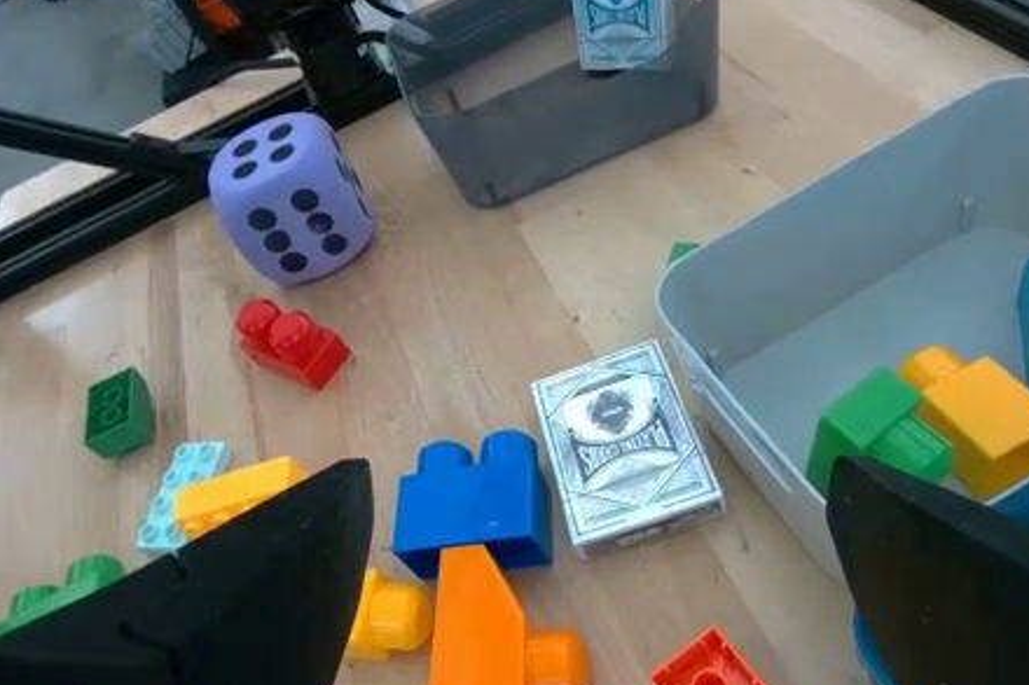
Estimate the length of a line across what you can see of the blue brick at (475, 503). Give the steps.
Actual size ≈ 6.8 cm
Endpoints: (396, 513), (549, 494)
Apparent size = √((549 - 396)² + (513 - 494)²) = 154 px
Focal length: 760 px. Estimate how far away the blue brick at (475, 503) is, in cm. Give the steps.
Distance from the camera = focal length × actual size / apparent size = 760 × 6.8 / 154 = 33.6 cm
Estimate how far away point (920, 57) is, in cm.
45.8
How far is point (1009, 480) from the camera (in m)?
0.28
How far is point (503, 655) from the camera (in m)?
0.28
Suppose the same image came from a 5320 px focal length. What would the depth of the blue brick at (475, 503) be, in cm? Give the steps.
Distance from the camera = focal length × actual size / apparent size = 5320 × 6.8 / 154 = 234.9 cm
